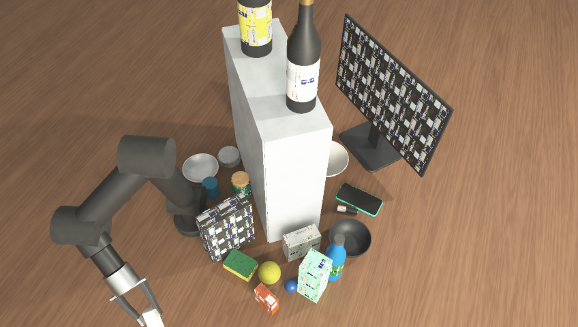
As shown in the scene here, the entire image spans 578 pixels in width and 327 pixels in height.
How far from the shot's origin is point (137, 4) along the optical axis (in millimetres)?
2224

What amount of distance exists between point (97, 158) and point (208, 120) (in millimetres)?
444

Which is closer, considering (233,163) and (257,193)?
(257,193)

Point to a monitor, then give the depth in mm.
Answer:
(387,105), 1444 mm

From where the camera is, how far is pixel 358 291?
131.6 centimetres

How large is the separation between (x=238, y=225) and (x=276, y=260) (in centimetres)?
19.0

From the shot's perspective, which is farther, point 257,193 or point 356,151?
point 356,151

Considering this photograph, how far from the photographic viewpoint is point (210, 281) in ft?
4.35

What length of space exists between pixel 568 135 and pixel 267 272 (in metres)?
1.35

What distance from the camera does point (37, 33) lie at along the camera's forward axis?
2.06 meters

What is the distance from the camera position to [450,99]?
1.83 m

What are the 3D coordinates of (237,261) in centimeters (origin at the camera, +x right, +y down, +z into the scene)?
(-16.2, 30.7, 133.3)

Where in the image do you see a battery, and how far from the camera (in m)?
(347,210), 1.469 m

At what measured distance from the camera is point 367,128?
1.71m

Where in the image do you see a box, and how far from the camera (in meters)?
(313, 274), 1.144 meters

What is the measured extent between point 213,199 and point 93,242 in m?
0.55

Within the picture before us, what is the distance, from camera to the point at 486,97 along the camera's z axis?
184.3 cm

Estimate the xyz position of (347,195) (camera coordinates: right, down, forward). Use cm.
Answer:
(20.8, 11.6, 151.7)

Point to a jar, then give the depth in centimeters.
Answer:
[241, 183], 143.5 centimeters

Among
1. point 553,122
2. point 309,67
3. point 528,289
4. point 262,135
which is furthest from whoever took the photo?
point 553,122

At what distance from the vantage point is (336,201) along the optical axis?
1510 mm
